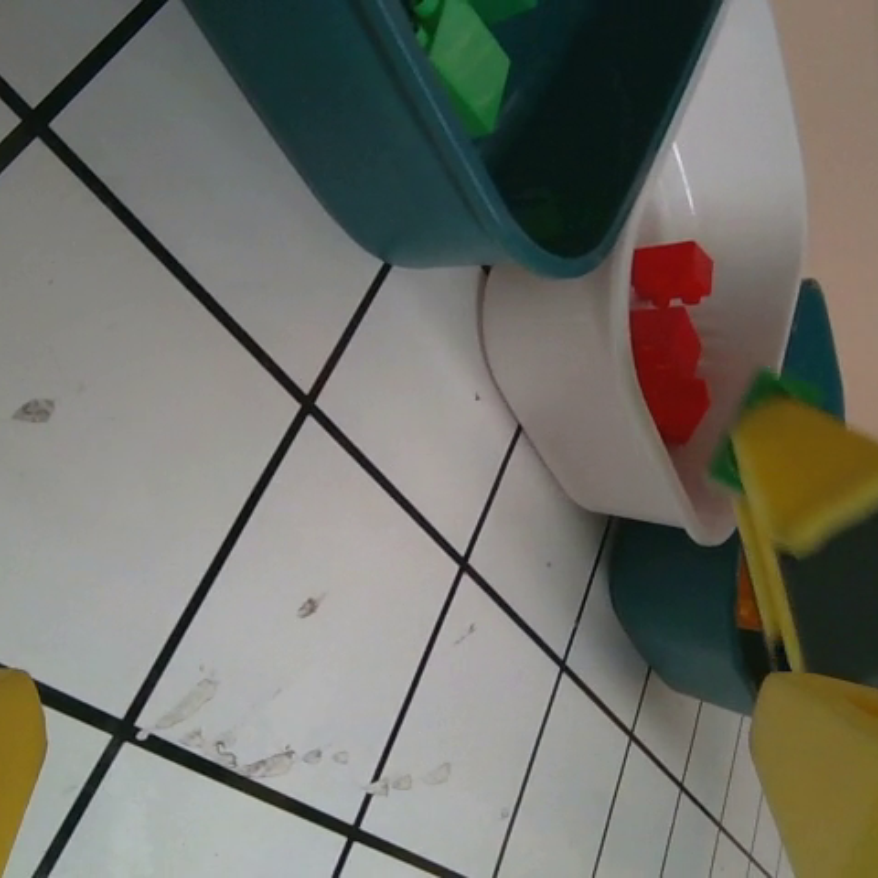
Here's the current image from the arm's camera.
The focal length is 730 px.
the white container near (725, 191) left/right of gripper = right
